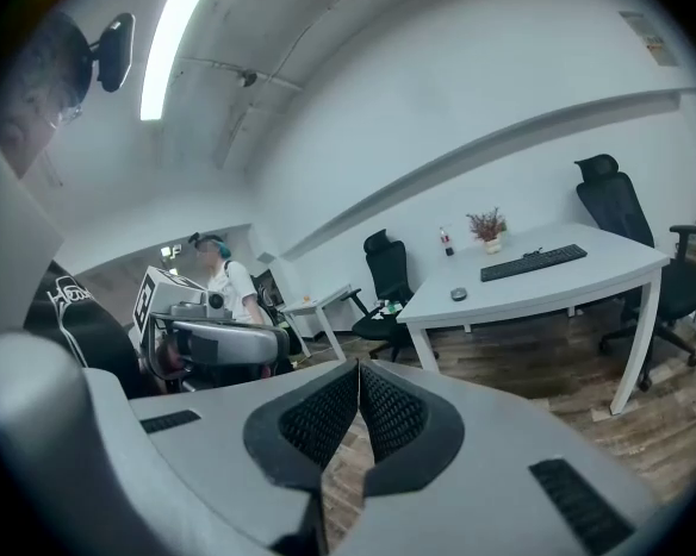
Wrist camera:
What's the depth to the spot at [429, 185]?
The spot at [429, 185] sits about 1.28 m away.
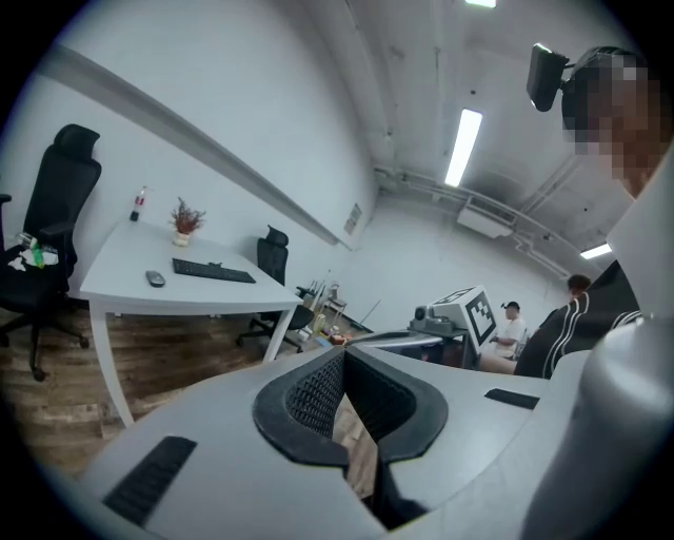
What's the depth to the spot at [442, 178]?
The spot at [442, 178] sits about 2.22 m away.
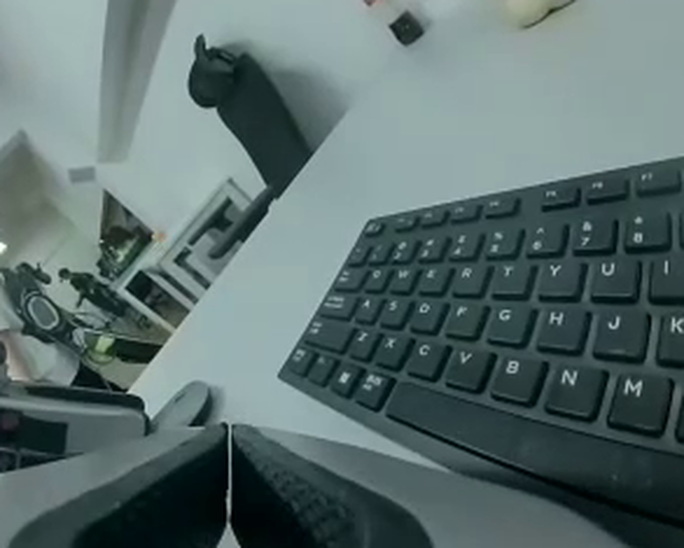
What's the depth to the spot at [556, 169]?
The spot at [556, 169] sits about 0.19 m away.
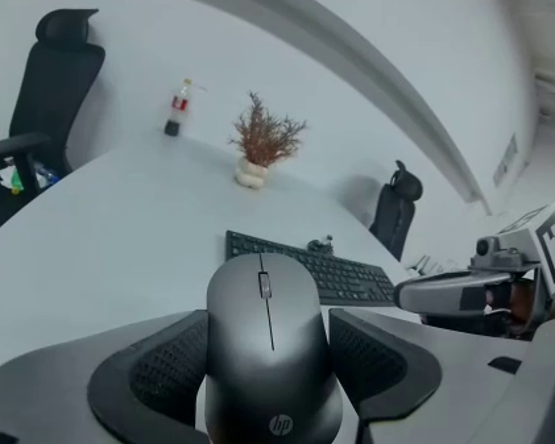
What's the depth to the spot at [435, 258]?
The spot at [435, 258] sits about 2.16 m away.
